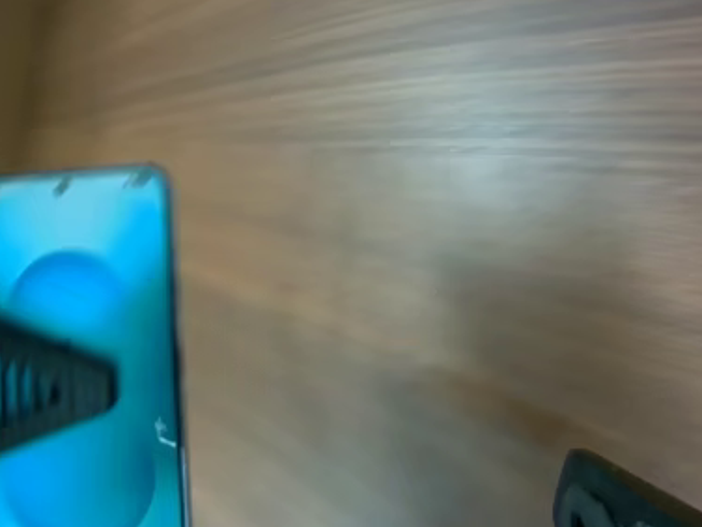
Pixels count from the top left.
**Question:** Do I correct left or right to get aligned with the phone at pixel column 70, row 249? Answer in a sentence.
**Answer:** Measured against the claw, the phone at pixel column 70, row 249 lies left.

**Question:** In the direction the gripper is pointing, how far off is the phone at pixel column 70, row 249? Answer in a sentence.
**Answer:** Along where the gripper points, the separation between its tips and the phone at pixel column 70, row 249 is 96 millimetres.

